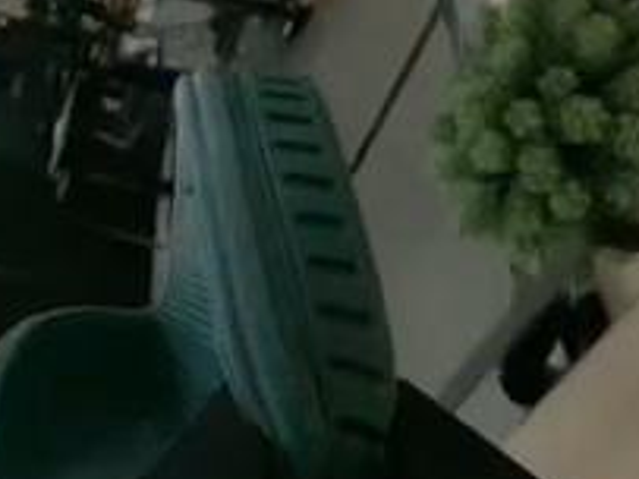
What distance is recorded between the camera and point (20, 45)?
4481mm

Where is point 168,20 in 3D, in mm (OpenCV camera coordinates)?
(-771, -1103, 5102)

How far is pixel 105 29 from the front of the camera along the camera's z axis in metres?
4.71

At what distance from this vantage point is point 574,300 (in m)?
0.56

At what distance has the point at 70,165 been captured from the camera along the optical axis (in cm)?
475.8

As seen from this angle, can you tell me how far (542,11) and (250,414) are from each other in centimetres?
41.4

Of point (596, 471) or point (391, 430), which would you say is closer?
point (391, 430)

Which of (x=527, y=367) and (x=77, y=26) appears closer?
(x=527, y=367)

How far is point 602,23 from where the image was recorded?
1.461 feet

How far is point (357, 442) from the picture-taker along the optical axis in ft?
0.30

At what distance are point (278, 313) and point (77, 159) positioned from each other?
189.33 inches

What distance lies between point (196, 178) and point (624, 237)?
7.73 inches

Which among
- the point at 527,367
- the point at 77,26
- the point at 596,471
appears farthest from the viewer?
the point at 77,26

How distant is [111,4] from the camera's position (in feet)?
15.67

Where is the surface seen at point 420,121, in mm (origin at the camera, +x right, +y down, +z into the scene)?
(298, -360, 3168)

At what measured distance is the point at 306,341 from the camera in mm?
97

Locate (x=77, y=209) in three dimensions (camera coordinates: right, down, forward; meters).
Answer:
(-1.247, -0.153, 5.129)

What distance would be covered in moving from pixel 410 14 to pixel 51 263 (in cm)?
248.9

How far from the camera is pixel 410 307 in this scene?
2.96 m

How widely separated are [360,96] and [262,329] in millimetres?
3639

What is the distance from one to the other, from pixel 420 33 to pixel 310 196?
3.28 meters

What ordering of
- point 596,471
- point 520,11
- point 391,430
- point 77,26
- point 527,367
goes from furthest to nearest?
point 77,26
point 527,367
point 520,11
point 596,471
point 391,430
